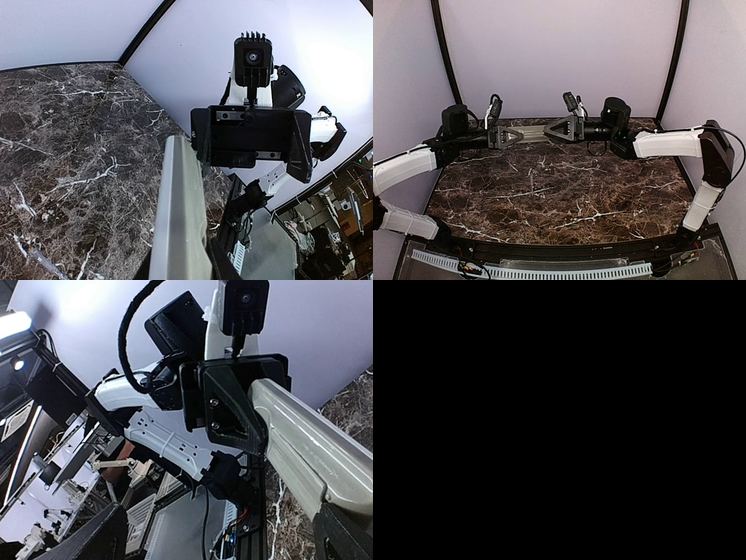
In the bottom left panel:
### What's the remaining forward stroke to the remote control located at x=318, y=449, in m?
0.021

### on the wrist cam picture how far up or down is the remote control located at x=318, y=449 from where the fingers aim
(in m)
up: 0.019

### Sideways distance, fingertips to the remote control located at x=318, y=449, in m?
right: 0.042

